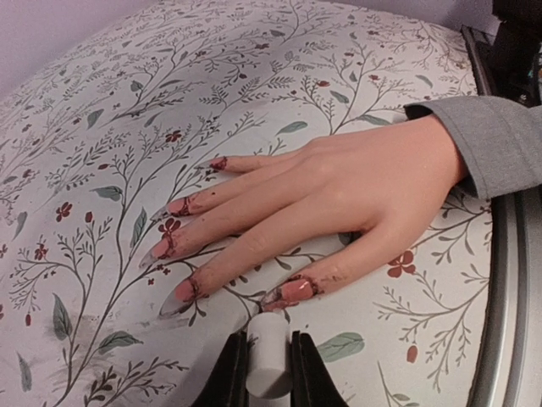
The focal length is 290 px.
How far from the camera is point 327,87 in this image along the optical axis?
248 mm

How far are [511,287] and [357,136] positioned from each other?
131 mm

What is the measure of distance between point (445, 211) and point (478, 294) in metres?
0.06

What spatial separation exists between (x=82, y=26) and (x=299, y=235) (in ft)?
2.23

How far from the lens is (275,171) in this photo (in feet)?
0.51

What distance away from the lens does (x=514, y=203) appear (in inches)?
6.11

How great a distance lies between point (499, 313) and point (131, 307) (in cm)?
19.9

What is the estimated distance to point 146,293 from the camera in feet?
0.46

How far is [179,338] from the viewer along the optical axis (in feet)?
0.41

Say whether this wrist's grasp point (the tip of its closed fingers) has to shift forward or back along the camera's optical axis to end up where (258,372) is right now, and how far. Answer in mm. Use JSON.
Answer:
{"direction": "back", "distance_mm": 22}

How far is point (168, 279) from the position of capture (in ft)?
0.47

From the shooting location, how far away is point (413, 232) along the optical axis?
5.18 inches

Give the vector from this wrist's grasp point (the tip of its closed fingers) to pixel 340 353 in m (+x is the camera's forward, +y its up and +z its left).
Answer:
(0.023, -0.018, -0.032)

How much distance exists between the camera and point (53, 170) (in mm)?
209

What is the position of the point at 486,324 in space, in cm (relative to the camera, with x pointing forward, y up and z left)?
(11.2, -6.6, -11.5)

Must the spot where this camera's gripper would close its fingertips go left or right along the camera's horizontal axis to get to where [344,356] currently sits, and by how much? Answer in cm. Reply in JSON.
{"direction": "right", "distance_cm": 3.4}

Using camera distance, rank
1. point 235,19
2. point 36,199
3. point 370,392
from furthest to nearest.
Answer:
point 235,19
point 36,199
point 370,392

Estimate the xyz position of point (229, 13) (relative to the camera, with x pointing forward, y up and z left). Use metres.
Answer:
(0.424, 0.318, 0.068)

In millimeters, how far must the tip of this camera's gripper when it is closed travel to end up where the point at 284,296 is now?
33

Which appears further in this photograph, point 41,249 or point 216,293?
point 41,249

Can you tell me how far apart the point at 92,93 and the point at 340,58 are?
29.2 cm

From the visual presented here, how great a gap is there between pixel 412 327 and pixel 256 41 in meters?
0.35

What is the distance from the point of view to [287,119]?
0.22m

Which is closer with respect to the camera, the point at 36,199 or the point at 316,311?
the point at 316,311

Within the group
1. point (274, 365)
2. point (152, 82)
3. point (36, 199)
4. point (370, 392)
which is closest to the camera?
point (274, 365)

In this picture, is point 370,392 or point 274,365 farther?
point 370,392

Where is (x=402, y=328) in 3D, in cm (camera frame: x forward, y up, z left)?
(12.0, -6.2, -6.5)
